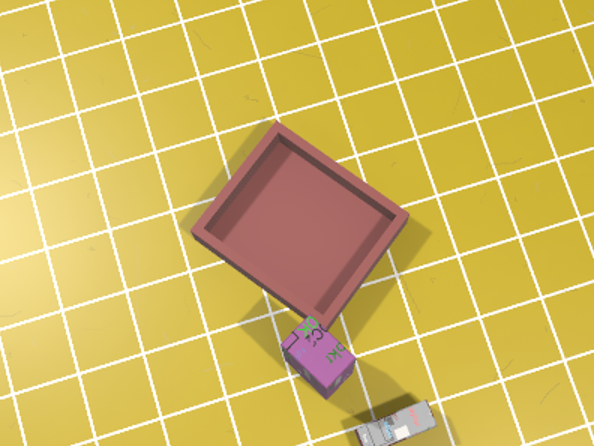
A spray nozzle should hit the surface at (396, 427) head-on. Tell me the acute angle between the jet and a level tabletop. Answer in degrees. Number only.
90
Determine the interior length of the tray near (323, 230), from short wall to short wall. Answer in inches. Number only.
4
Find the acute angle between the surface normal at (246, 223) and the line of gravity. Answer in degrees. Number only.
0
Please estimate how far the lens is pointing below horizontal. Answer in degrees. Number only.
76
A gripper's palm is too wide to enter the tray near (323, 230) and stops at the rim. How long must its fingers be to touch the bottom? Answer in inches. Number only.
1
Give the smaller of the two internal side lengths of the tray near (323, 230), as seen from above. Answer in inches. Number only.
4
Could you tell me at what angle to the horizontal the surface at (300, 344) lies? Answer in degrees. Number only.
0
